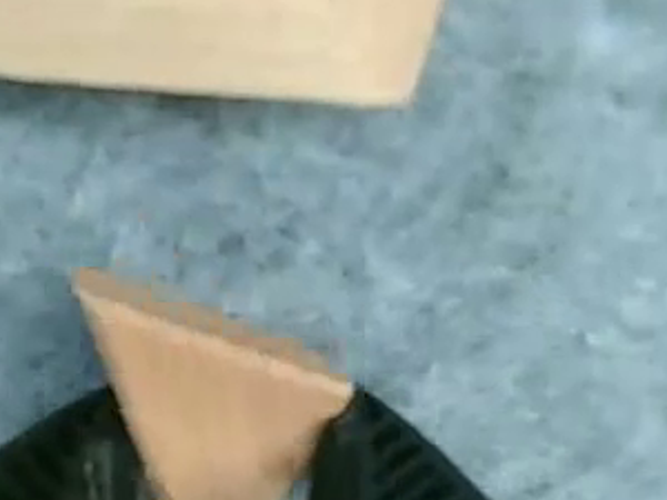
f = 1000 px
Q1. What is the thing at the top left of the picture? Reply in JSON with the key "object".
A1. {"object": "a flat, pale tan piece that looks like wood"}

Q2. Depth estimate for pixel column 512, row 143, please. Report lengths in metres.
A2. Pixel column 512, row 143 appears at a camera distance of 0.100 m.

Q3. is pixel column 592, row 474 nearer to camera compared to the point near column 145, row 32
A3. No

Q4. Give the 3D distance separating pixel column 608, row 352 and the point near column 145, row 32. Report lengths in metres.
A4. The segment joining pixel column 608, row 352 and the point near column 145, row 32 has a length of 0.067 m.

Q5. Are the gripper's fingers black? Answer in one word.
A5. Yes

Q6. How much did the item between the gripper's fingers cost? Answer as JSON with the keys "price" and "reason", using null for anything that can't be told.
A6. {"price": null, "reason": "The photo doesn't show what the item cost."}

Q7. From the camera, how far is pixel column 7, row 301, in metres?
A7. In this image, the depth of pixel column 7, row 301 is roughly 0.102 m.

